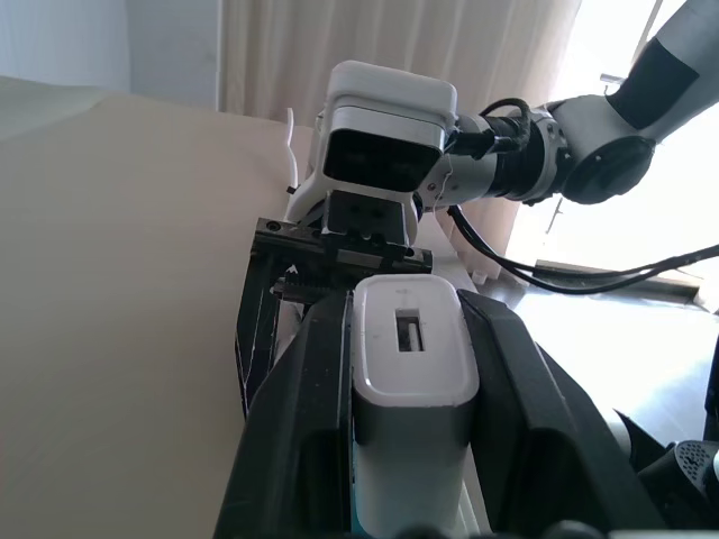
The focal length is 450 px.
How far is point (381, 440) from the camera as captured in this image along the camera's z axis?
7.7cm

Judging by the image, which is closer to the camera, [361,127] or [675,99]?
[361,127]

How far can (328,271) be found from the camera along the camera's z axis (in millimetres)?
193

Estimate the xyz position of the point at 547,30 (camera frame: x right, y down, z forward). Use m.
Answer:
(0.569, -0.726, 1.319)

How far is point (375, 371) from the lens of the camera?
0.253ft

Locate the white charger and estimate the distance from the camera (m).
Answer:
(407, 372), 0.077 m

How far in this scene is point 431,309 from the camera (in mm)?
89

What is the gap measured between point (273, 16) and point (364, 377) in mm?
1375

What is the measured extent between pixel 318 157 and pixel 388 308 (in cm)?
10.8

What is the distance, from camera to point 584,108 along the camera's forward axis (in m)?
0.31

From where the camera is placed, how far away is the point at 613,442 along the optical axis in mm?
61

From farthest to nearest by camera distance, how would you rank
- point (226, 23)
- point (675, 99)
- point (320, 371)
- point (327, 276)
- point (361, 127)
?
point (226, 23) > point (675, 99) > point (327, 276) > point (361, 127) > point (320, 371)

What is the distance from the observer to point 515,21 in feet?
4.29

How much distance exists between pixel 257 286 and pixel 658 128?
0.28 meters

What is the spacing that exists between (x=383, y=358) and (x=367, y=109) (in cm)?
10.2

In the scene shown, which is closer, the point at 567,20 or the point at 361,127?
the point at 361,127

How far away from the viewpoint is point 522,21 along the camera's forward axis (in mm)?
1308

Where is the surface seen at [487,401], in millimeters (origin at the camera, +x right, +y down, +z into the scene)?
(21, 21, 72)
